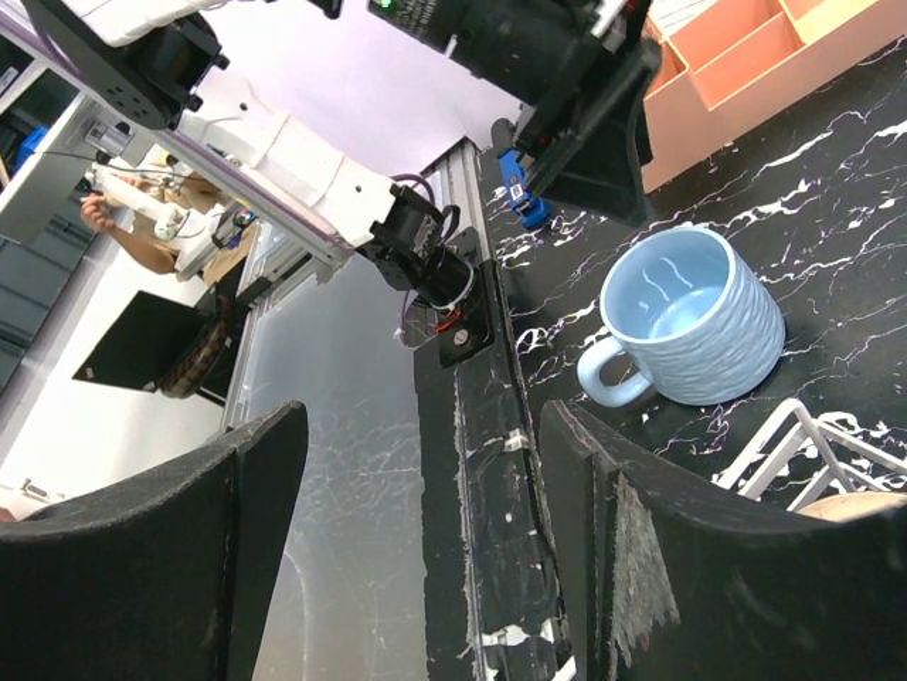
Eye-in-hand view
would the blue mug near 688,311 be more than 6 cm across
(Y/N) Y
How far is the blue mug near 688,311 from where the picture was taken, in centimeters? approximately 39.7 cm
